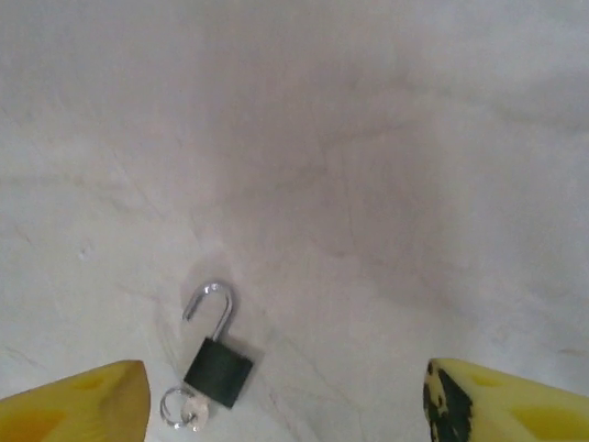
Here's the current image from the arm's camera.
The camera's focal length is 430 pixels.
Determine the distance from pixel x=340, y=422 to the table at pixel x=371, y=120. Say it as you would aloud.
Nineteen centimetres.
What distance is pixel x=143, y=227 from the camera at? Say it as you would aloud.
Twenty-seven centimetres.
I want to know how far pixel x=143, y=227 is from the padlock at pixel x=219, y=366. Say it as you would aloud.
Ten centimetres.
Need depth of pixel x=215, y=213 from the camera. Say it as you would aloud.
Twenty-seven centimetres.
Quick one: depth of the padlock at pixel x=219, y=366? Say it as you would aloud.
Twenty-four centimetres.
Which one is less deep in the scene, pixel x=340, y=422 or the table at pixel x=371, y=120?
Pixel x=340, y=422.
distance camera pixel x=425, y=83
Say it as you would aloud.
Twenty-nine centimetres.
